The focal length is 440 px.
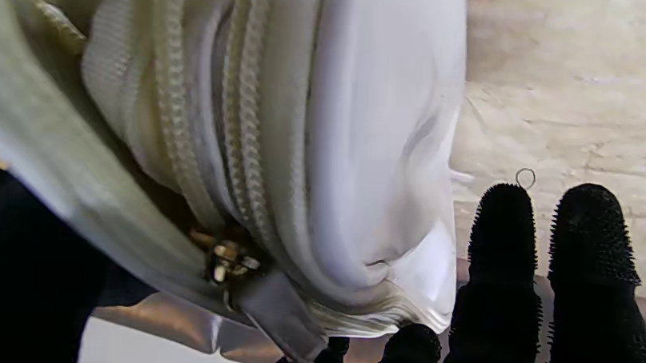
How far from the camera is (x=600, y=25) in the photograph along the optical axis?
0.164 metres

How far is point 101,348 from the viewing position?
69.4 centimetres

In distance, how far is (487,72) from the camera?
21.5 centimetres

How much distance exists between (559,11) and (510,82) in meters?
0.054

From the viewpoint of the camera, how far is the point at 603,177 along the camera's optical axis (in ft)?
0.907

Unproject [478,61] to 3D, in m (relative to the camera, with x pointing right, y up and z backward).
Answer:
(0.078, 0.060, -0.210)

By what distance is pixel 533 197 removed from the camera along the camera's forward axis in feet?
1.125

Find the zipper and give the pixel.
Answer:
(229, 260)

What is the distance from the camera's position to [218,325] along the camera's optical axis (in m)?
0.665

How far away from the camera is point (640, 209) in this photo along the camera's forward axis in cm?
30.6

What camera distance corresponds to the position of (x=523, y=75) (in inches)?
8.21

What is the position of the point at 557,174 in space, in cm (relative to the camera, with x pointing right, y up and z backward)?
(16.8, 0.5, -29.4)

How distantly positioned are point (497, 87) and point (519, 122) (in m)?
0.038
